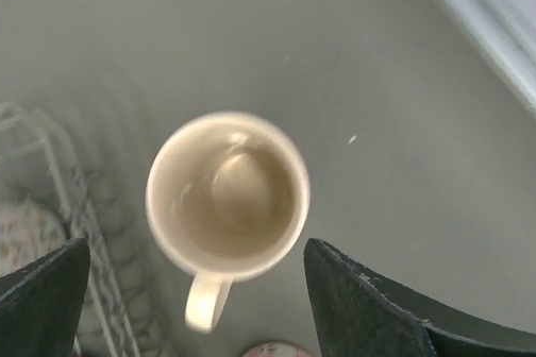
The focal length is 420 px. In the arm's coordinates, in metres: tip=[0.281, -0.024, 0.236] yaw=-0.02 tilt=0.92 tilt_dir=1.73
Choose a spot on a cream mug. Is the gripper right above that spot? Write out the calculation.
Cream mug: at (227, 199)
Going straight down, the gripper lands at: (255, 220)
Offset right in the image ≈ -0.026 m
Offset up in the image ≈ 0.018 m
Image right, in the arm's axes = (cos(yaw), sin(yaw)) = (cos(-0.02), sin(-0.02)) = (1.000, -0.020)
Image up, in the arm's axes = (-sin(yaw), cos(yaw)) = (0.020, 1.000)
Move = offset right × image right + offset up × image up = -0.026 × (1.000, -0.020) + 0.018 × (0.020, 1.000) = (-0.026, 0.019) m
Goal = tip + move = (0.281, -0.024) + (-0.026, 0.019) = (0.255, -0.005) m
Length of the move = √((-0.026)² + 0.019²) = 0.032 m
Lined up (within 0.02 m)? 0.032 ≥ 0.02, so no
